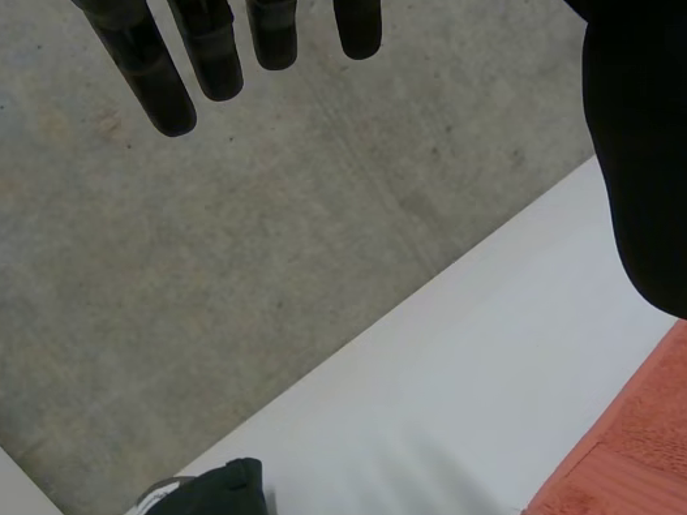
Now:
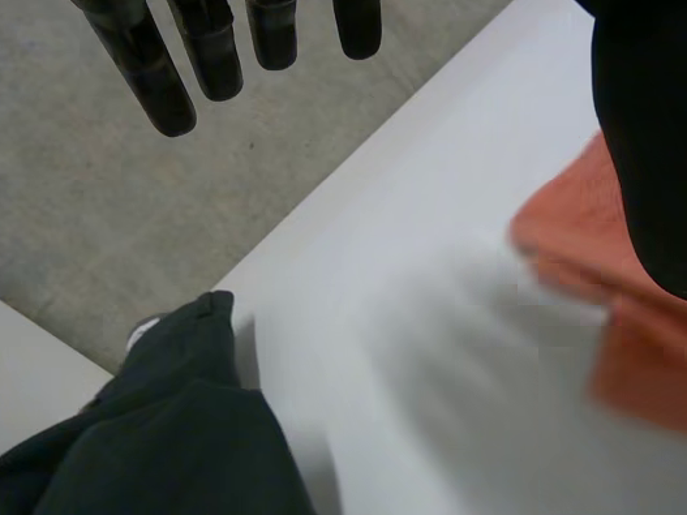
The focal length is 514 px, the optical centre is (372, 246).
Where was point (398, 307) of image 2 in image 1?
[455, 504]
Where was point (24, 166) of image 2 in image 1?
[58, 299]
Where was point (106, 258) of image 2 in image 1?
[112, 402]
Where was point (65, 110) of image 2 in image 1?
[114, 252]
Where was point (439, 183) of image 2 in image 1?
[482, 375]
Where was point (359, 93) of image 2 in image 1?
[386, 269]
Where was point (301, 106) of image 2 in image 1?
[332, 275]
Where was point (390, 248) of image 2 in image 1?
[436, 436]
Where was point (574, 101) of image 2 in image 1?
[614, 317]
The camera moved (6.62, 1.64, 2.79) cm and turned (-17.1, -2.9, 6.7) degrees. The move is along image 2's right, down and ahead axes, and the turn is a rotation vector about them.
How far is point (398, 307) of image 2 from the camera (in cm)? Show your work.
Match in image 1: (455, 504)
Lens distortion: small
Without the rotation = (455, 504) rotated by (17.1, 2.9, -6.7) degrees = (492, 323)
Shift in x = 492 - 398 = 94 px
Pixels from centre = 492 - 372 = 120 px
Depth = (focal length * move right - pixels from centre * move ahead) / shift = (514 * 6.62 - 120 * 2.79) / 94 = (3402.68 - 334.8) / 94 = 3067.88 / 94 = 32.6 cm
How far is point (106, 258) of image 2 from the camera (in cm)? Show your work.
Match in image 1: (112, 402)
Lens distortion: small
Without the rotation = (112, 402) rotated by (17.1, 2.9, -6.7) degrees = (166, 268)
Shift in x = 166 - 106 = 60 px
Pixels from centre = 166 - 372 = -206 px
Depth = (focal length * move right - pixels from centre * move ahead) / shift = (514 * 6.62 - (-206) * 2.79) / 60 = (3402.68 - (-574.74)) / 60 = 3977.42 / 60 = 66.3 cm
